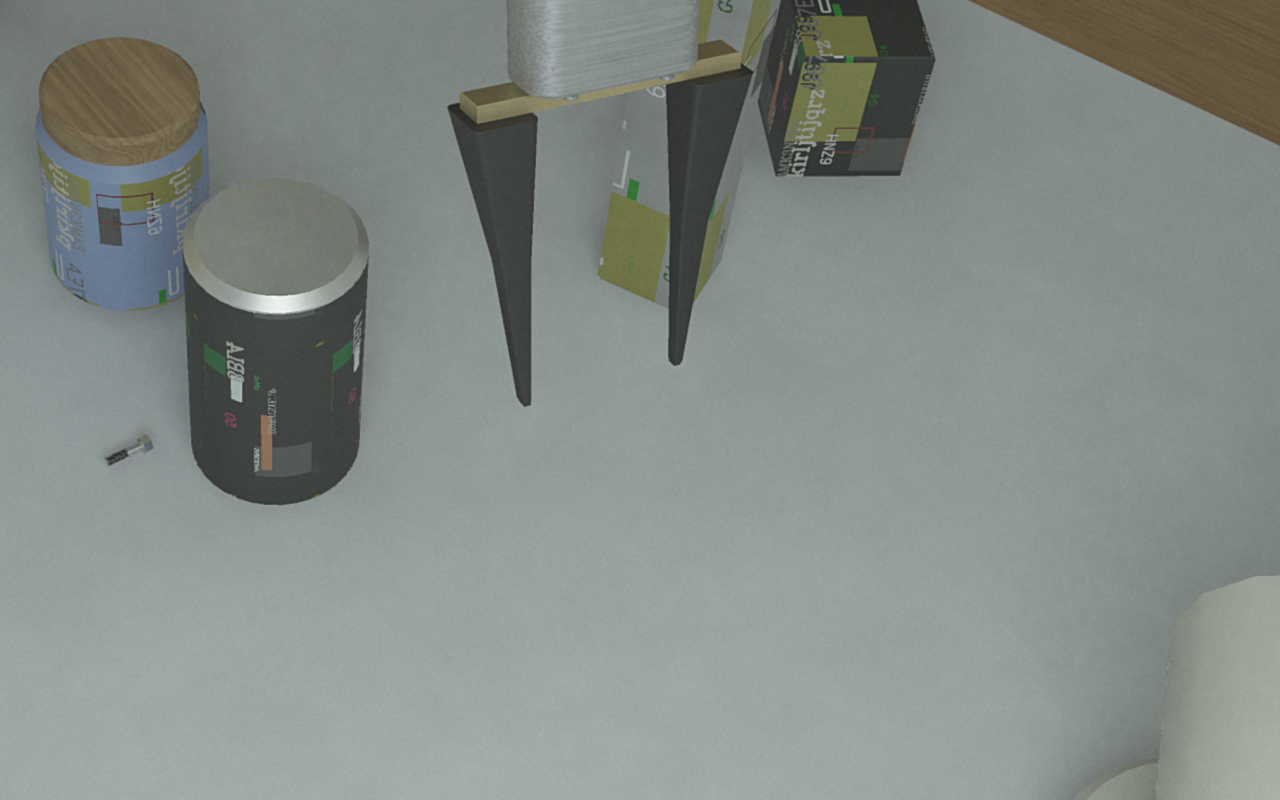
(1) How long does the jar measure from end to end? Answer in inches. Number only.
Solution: 4.4
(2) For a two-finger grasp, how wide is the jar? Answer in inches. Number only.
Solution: 2.6
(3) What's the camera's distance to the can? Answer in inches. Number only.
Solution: 31.0
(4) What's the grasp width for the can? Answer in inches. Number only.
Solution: 2.5
